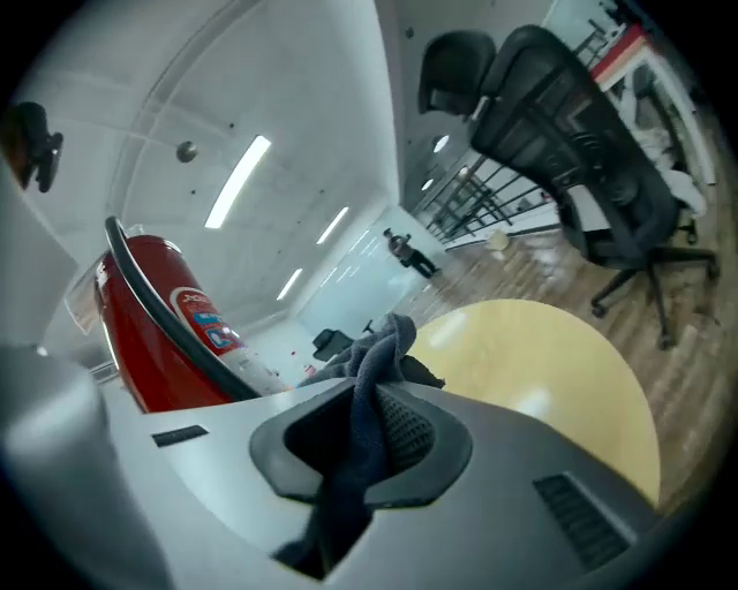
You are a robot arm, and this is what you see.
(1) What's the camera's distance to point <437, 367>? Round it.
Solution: 0.3 m.
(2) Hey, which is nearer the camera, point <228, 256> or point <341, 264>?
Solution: Point <228, 256>.
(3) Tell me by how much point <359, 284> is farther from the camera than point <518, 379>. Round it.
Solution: 5.7 m.
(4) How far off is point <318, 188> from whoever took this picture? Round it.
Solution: 4.2 m.
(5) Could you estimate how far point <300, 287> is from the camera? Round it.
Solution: 6.3 m.
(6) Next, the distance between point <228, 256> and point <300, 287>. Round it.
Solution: 3.2 m.
